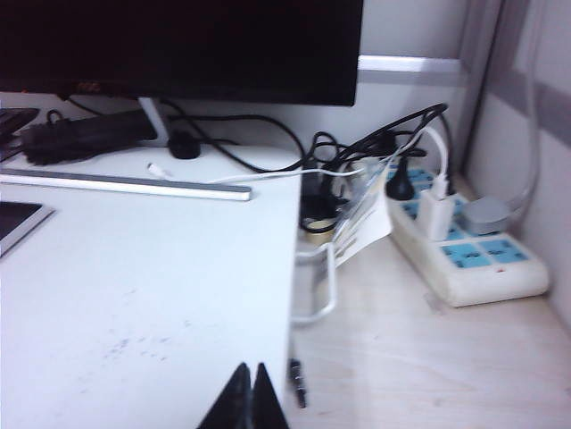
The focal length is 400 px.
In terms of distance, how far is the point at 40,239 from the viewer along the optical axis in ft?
1.103

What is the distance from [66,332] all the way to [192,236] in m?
0.124

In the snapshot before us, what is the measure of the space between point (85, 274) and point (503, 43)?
21.47 inches

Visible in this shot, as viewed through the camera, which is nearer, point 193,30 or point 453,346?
point 453,346

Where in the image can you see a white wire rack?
(317,281)

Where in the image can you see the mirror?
(16, 221)

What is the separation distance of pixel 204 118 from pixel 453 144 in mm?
362

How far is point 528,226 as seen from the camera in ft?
1.381

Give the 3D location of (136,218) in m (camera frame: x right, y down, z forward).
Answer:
(-0.140, 0.005, 0.370)

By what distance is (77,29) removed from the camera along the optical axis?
0.393m

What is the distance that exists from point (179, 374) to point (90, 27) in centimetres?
34.1

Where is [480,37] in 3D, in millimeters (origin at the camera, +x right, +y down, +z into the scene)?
(252, -233, 541)

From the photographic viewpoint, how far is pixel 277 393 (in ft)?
0.711

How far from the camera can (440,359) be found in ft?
1.022

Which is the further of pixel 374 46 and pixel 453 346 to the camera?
pixel 374 46

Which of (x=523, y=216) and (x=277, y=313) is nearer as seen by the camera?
(x=277, y=313)

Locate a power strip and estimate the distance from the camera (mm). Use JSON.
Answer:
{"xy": [464, 242], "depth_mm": 390}

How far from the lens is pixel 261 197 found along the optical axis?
1.359 ft

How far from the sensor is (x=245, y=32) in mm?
381

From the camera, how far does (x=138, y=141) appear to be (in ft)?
1.672
